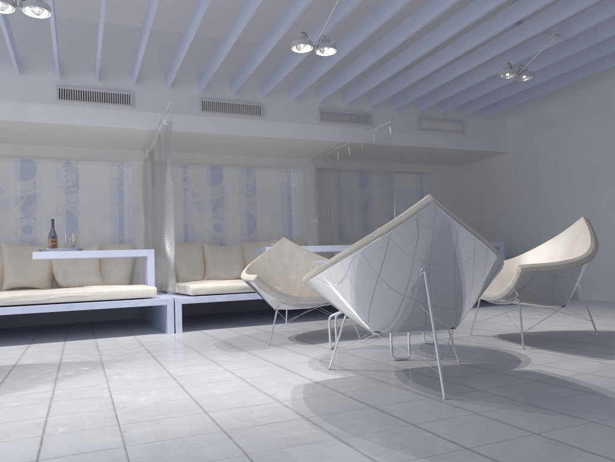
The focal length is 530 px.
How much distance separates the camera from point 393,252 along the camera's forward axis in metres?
2.08

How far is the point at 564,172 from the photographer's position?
659 centimetres

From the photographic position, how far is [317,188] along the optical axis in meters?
7.13

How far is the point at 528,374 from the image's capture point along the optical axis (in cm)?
230

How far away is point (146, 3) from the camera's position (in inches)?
200

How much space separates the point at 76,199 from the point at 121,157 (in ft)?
2.37

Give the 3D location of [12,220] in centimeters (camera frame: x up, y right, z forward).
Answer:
(12, -333, 603)

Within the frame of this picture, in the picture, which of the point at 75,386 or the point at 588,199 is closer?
the point at 75,386

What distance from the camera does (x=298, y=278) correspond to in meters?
4.11

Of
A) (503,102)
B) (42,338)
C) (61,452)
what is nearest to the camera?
(61,452)

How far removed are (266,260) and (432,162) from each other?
4.57 metres

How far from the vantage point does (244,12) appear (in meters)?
4.21

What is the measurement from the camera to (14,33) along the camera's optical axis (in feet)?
16.7

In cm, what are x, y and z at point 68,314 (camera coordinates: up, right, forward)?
(-94, -269, 599)

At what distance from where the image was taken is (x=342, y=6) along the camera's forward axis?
417cm

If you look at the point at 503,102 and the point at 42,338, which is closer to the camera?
the point at 42,338

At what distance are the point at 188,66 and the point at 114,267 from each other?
94.5 inches

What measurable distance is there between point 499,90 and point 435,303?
16.6 feet

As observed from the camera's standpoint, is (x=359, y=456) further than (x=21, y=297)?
No

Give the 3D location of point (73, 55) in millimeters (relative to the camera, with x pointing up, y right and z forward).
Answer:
(1743, -2325, 5294)

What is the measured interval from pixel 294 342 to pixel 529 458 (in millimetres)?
2404

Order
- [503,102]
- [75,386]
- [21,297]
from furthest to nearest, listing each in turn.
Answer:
[503,102], [21,297], [75,386]

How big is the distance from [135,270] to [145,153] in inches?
54.1
